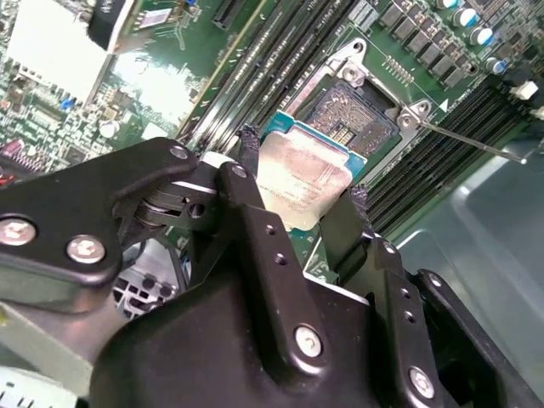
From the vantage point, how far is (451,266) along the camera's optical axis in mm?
207

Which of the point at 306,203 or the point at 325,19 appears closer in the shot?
the point at 306,203

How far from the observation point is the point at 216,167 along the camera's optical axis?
0.393ft

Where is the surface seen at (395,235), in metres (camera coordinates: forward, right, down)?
(0.253, 0.094, 0.025)

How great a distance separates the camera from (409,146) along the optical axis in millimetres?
218

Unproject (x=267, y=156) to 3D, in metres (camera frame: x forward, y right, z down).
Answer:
(0.141, -0.001, -0.019)

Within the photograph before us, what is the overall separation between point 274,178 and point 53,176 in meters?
0.088

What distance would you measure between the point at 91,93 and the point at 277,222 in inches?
6.59

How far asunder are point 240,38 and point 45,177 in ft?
0.383

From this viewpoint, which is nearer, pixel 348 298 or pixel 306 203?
pixel 348 298

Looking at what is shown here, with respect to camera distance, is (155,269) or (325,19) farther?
(155,269)

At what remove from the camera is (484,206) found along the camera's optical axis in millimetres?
213

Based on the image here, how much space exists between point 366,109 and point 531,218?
10.9 cm

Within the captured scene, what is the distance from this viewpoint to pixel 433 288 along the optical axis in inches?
4.27

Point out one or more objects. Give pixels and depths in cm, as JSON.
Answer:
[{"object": "thin bare metal rod", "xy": [473, 143], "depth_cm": 20.9}]

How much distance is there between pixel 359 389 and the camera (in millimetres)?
66

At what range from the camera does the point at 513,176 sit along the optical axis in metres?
0.207

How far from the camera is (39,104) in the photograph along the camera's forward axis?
8.05 inches
